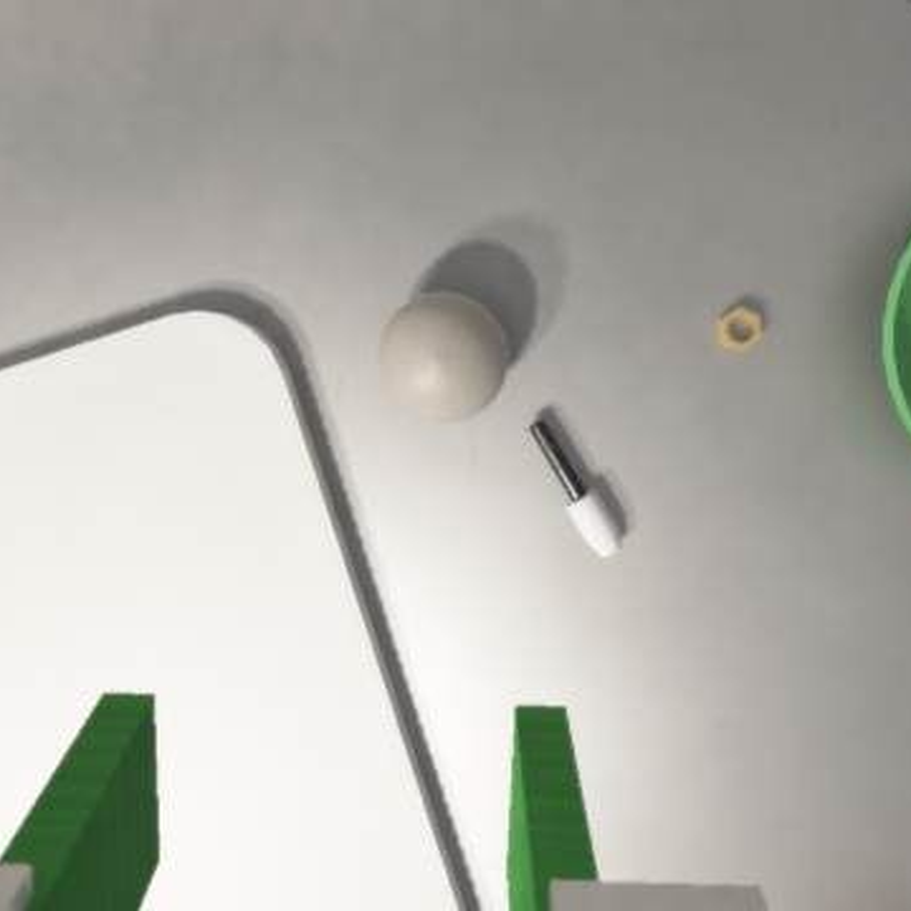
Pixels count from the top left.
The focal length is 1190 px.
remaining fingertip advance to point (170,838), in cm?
The approach depth from the fingertips to point (170,838) is about 27.3 cm.
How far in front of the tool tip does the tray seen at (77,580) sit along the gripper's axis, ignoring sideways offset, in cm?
Only counting the approach direction, the tray is forward of the fingertip plane by 29.0 cm.
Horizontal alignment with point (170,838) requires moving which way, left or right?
In this image, point (170,838) sits on the gripper's left.
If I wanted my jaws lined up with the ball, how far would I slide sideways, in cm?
The off-center distance of the ball from the gripper centerline is 0.9 cm to the right.
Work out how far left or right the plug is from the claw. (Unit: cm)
Measured left/right from the fingertips, the plug sits 5.5 cm to the right.
